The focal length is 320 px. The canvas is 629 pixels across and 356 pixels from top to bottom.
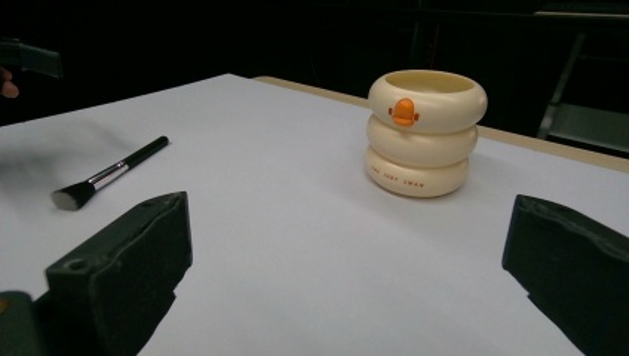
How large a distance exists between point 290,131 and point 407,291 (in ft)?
0.936

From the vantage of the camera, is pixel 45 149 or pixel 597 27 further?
pixel 597 27

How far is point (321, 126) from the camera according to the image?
455 mm

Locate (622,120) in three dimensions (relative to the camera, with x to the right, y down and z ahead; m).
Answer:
(1.280, -0.242, 1.326)

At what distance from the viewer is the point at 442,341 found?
18.3cm

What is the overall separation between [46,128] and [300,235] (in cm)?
44.4

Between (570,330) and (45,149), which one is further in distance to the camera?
(45,149)

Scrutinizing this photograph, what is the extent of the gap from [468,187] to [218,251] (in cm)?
24.0

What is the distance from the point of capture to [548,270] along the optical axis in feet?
0.257

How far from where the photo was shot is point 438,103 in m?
0.251

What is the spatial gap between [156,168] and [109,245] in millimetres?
328

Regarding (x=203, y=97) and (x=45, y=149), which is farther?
(x=203, y=97)

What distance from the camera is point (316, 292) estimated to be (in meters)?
0.213

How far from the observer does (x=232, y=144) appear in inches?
16.08

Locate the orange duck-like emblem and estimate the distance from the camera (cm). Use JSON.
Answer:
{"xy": [404, 111], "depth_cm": 25.7}

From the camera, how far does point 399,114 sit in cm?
26.0

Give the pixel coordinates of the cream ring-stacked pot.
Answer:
(425, 132)

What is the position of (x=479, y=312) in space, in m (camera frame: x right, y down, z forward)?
(0.103, 0.082, 0.198)

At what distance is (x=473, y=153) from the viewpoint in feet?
1.236
